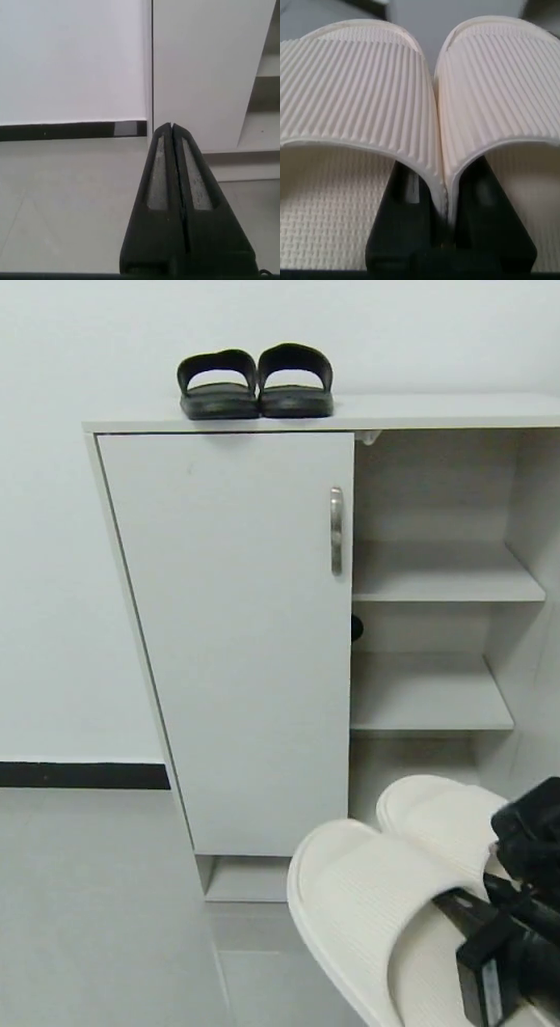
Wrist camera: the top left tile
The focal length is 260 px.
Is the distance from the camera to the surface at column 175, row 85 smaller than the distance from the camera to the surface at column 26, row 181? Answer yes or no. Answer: yes
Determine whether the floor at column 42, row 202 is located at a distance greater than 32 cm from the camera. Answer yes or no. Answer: yes
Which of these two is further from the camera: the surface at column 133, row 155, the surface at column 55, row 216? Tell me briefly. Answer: The surface at column 133, row 155 is the farther one.
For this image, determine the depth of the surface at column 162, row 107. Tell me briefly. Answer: The camera is 58.1 cm from the surface at column 162, row 107.
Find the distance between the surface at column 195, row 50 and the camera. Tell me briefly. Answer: I'd say 50.3 cm.
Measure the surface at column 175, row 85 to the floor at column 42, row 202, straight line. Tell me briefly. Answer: 49.3 cm or so.
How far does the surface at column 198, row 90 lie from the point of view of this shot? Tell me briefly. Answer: Around 55.8 cm.
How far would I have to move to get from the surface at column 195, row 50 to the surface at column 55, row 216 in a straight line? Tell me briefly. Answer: Estimated: 54.9 cm.
